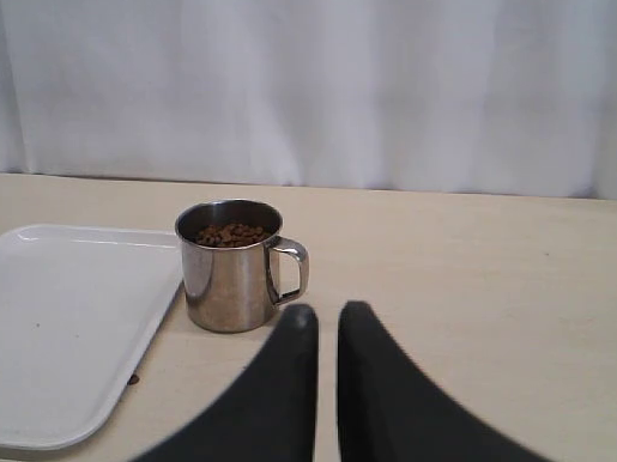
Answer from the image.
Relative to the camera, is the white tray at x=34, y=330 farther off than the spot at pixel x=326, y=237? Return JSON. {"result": false}
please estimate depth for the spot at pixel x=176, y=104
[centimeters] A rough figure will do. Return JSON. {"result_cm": 70}
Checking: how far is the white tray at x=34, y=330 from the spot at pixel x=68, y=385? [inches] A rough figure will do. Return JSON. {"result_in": 3}
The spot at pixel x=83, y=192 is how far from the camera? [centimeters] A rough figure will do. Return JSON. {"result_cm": 71}
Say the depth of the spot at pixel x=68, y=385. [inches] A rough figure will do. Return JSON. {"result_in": 16}
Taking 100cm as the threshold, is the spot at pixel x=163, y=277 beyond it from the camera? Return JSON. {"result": false}
